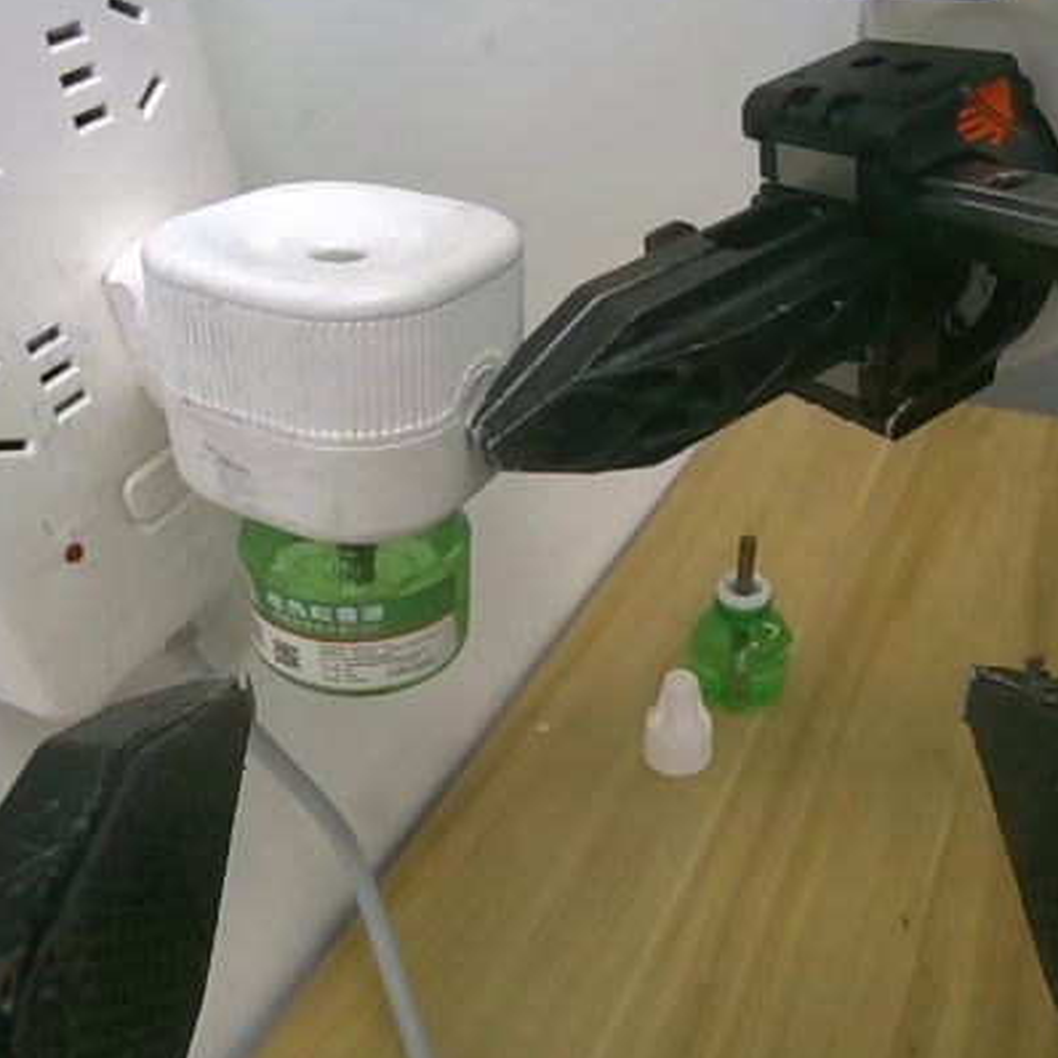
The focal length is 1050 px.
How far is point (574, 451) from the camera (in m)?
0.156
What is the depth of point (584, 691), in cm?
43.7
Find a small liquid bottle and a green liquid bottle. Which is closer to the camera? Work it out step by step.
Small liquid bottle: at (744, 640), depth ≈ 40.6 cm
Green liquid bottle: at (353, 619), depth ≈ 18.2 cm
Depths: 18.2 < 40.6
Closer: green liquid bottle
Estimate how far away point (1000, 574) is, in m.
0.487
